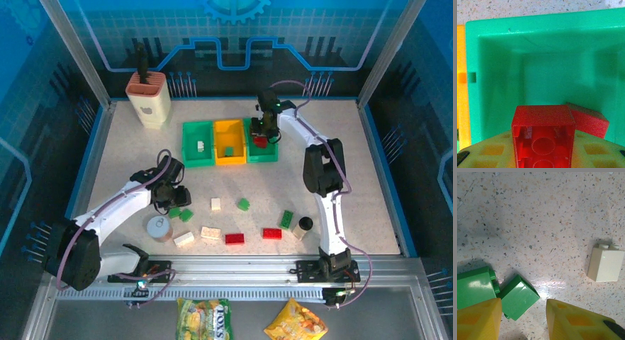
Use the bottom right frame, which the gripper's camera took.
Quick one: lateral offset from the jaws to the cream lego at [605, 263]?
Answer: right by 9.3 cm
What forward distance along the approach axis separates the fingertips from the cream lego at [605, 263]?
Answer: roughly 6.7 cm
